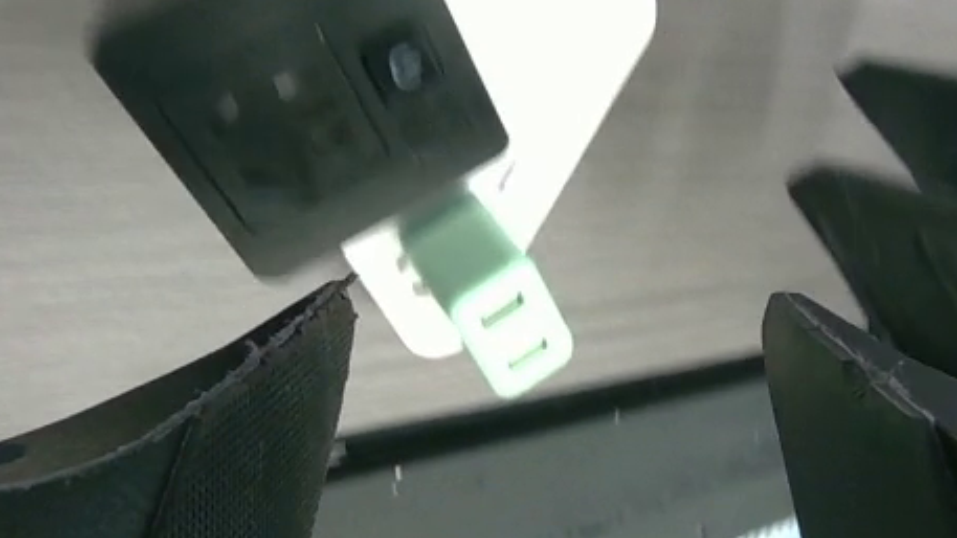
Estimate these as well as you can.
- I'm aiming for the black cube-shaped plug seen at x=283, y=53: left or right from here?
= left
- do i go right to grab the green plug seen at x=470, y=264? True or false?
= false
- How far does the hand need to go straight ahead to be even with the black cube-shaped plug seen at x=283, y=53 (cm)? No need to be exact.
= 3
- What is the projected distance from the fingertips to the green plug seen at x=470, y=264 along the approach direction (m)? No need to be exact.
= 0.04
